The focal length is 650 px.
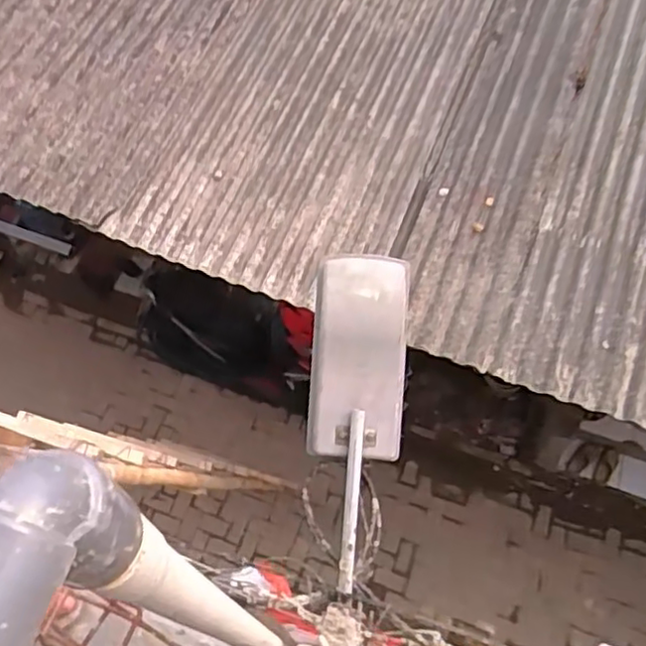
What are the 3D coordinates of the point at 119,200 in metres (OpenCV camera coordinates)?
(-0.675, -0.406, 2.107)

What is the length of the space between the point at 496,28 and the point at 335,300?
1.75 m

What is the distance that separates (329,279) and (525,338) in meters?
1.08

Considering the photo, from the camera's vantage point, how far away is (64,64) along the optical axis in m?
2.29

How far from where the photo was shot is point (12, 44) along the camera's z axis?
2.30m

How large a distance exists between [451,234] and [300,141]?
2.013 feet

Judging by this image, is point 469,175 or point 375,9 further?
point 375,9

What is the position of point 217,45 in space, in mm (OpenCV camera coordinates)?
(-390, -1029, 2339)

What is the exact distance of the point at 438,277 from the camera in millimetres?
1988

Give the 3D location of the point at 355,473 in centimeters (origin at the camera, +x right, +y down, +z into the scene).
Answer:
(4.7, 21.9, 95.8)

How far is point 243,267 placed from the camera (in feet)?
6.66

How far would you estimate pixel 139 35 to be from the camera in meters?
2.43

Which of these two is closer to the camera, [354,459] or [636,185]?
[354,459]

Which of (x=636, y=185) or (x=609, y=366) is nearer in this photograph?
(x=609, y=366)

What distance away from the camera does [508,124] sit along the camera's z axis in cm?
219.3

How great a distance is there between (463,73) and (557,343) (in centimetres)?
105.6

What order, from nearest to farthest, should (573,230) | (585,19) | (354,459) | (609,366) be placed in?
(354,459), (609,366), (573,230), (585,19)

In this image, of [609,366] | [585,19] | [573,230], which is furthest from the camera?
[585,19]

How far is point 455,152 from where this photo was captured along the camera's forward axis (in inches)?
84.36

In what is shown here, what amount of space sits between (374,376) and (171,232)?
1.30 m

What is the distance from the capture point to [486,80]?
89.18 inches

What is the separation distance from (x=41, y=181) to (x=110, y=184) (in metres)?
0.22

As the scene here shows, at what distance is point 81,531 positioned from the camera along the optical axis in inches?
6.87
